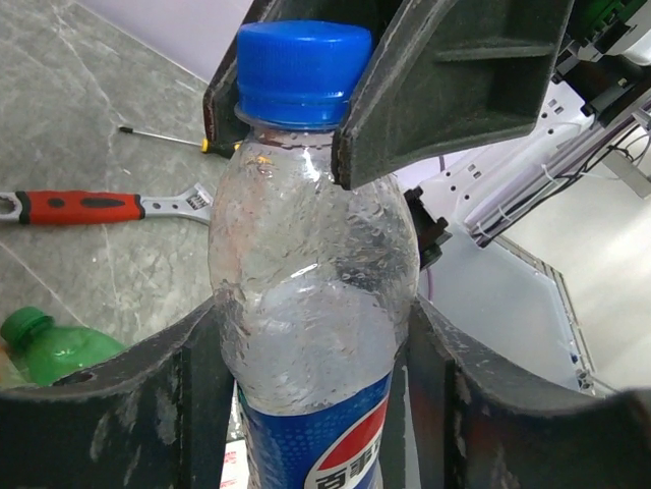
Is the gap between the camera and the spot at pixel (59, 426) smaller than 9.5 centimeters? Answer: yes
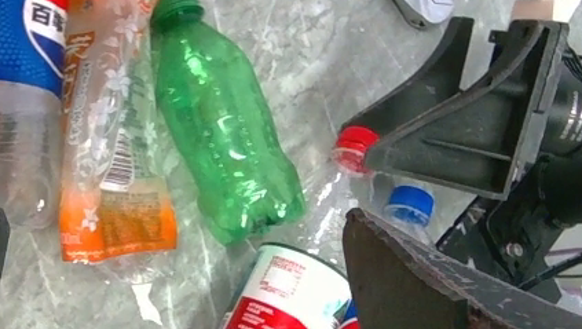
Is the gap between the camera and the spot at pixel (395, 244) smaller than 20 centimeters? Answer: yes
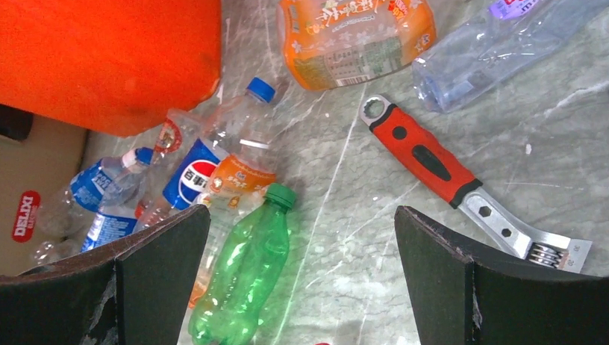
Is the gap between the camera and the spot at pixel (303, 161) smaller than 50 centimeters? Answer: yes
